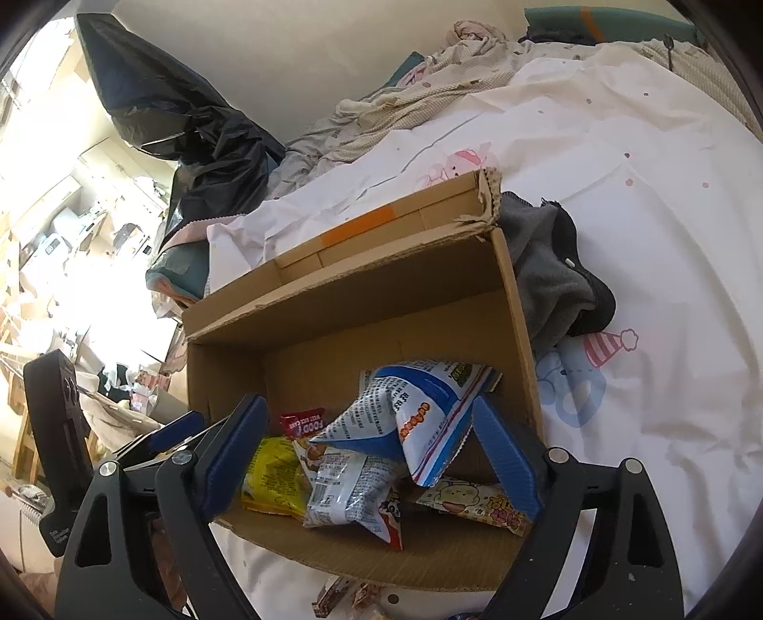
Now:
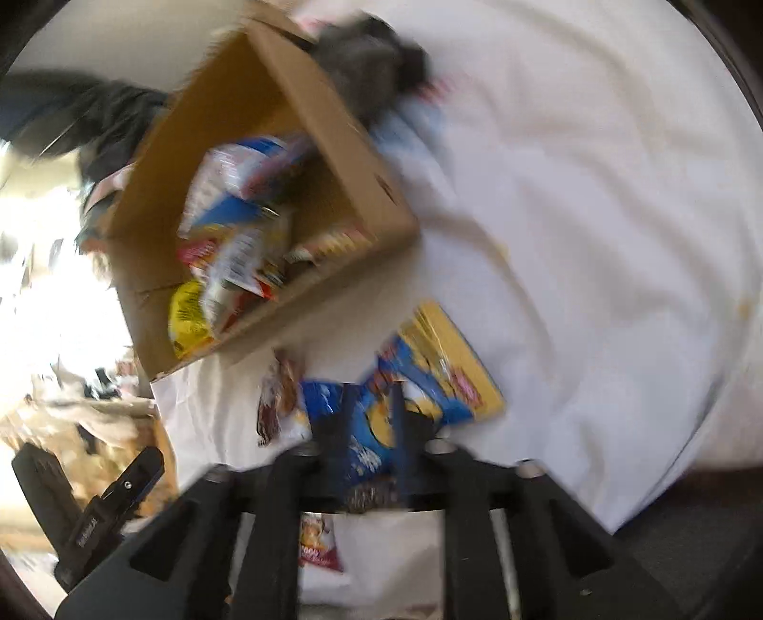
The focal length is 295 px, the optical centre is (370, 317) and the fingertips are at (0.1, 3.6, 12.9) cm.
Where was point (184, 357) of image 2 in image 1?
[250, 511]
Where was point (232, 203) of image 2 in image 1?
[383, 441]
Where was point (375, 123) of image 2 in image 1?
[534, 357]
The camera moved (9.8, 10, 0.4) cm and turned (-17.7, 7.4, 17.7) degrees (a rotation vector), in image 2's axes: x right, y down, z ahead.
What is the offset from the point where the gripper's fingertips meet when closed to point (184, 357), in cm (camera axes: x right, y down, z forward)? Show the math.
In image 1: (250, 511)
Lens distortion: too large to triangulate
Depth by eye ≈ 26.8 cm
Right of the camera ≈ -19.8 cm
Down from the camera ≈ 4.3 cm
From the fingertips = (right, down, depth) − fingertips = (-19.8, 4.3, 26.8) − (0.1, 3.6, 12.9) = (-19.9, 0.7, 13.9) cm
Between the fingers? no
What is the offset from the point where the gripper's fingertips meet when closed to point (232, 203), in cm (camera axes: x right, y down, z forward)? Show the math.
In image 1: (383, 441)
Lens distortion: too large to triangulate
Depth by eye ≈ 17.9 cm
Right of the camera ≈ -9.6 cm
Down from the camera ≈ -8.0 cm
From the fingertips = (right, down, depth) − fingertips = (-9.6, -8.0, 17.9) − (0.1, 3.6, 12.9) = (-9.7, -11.6, 5.0) cm
Between the fingers? no
